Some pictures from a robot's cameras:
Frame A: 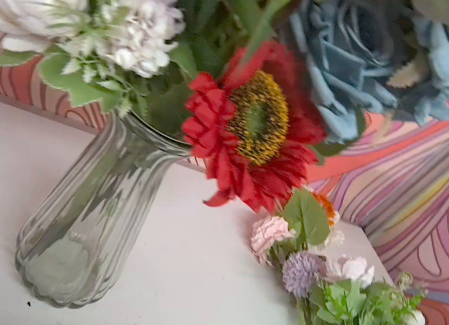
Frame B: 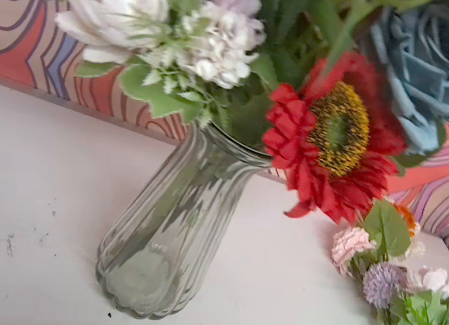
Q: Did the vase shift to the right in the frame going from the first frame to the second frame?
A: Yes
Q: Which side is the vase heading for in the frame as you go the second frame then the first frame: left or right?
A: Left
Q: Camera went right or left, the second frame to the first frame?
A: Right
